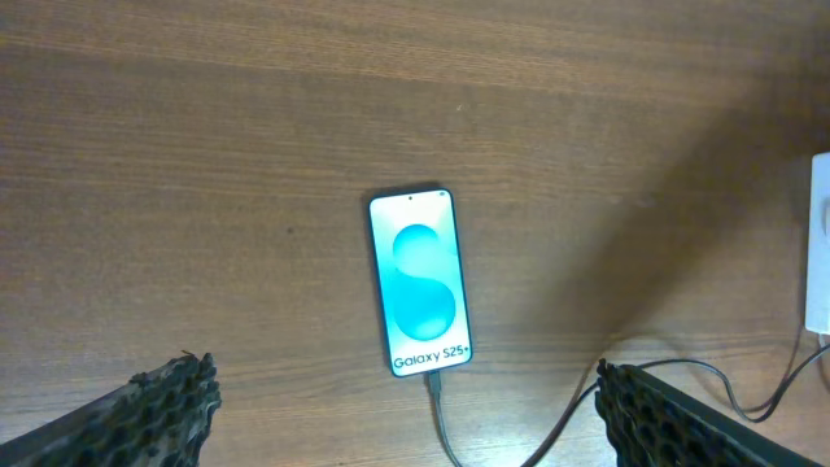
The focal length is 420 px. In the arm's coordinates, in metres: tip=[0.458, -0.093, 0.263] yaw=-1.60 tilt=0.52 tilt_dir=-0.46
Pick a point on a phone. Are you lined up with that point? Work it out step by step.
Phone: at (410, 215)
Spot straight below the gripper: (339, 278)
Error right in the picture ≈ 0.059 m
Error up in the picture ≈ 0.054 m
Picture right, in the arm's axes = (cos(yaw), sin(yaw)) = (cos(-1.60), sin(-1.60)) = (-0.029, -1.000)
Picture up, in the arm's axes = (-sin(yaw), cos(yaw)) = (1.000, -0.029)
Move = error right × picture right + error up × picture up = 0.059 × (-0.029, -1.000) + 0.054 × (1.000, -0.029) = (0.052, -0.061) m
Goal = tip + move = (0.458, -0.093) + (0.052, -0.061) = (0.510, -0.154) m
Length of the move = √(0.052² + (-0.061)²) = 0.080 m
Lined up (within 0.02 m)? 0.080 ≥ 0.02, so no
